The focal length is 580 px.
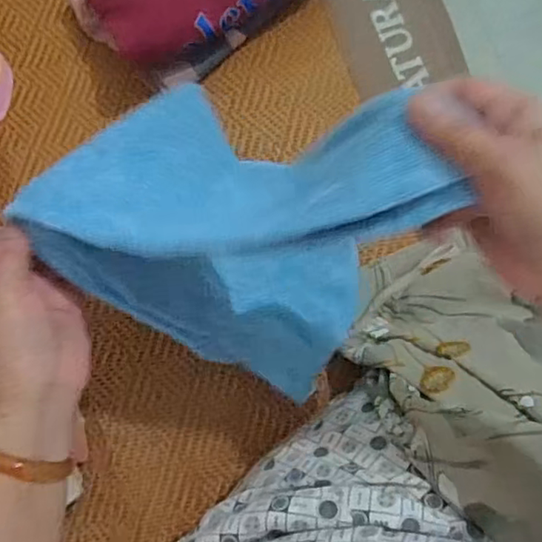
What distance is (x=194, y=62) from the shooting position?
544 mm

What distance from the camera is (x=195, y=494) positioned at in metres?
0.54

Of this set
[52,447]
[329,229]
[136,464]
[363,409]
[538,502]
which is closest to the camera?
[329,229]

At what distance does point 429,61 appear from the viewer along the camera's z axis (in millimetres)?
562

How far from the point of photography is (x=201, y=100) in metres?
0.42

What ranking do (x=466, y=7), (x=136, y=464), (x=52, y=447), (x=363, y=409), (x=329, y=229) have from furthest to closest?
(x=466, y=7), (x=136, y=464), (x=363, y=409), (x=52, y=447), (x=329, y=229)

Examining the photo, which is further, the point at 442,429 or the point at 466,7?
the point at 466,7

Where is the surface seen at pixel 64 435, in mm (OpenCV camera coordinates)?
(-124, 98, 357)

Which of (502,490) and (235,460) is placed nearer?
(502,490)

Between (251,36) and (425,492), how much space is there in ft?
1.43

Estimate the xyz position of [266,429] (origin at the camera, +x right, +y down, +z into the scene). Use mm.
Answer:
(-4, 143, 547)

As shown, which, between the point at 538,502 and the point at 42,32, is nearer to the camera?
the point at 538,502

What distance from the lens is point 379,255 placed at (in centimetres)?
54.2

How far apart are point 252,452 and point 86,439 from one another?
0.493 feet

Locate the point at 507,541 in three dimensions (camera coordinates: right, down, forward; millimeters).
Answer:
(149, 169, 389)

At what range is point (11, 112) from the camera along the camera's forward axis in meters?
0.57

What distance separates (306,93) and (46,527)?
42.1 cm

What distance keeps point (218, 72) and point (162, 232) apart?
25.9 centimetres

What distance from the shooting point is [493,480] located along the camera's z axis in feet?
1.30

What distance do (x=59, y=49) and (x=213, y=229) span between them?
0.34 metres

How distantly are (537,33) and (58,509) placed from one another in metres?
1.25

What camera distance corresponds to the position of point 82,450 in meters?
0.53

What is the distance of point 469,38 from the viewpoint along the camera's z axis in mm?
1222
